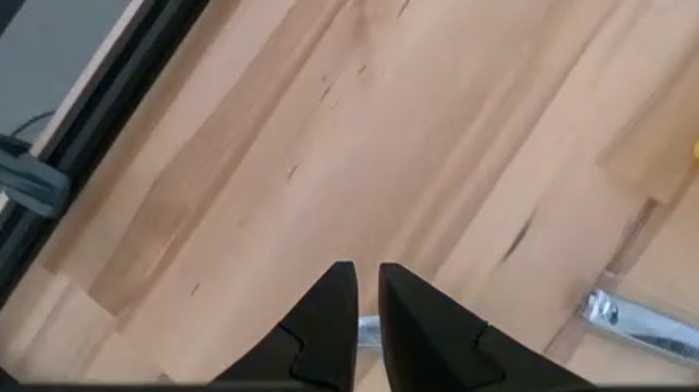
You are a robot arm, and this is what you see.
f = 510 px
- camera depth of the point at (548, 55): 242 mm
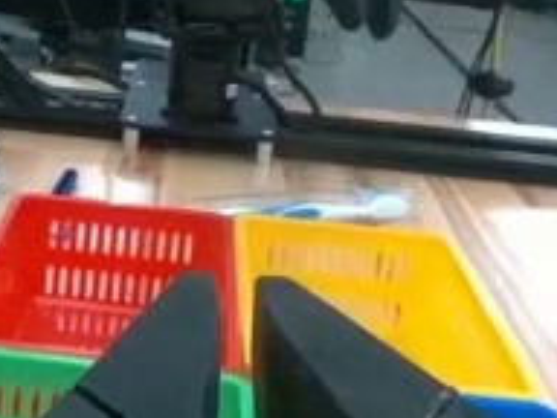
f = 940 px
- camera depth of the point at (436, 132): 845 mm
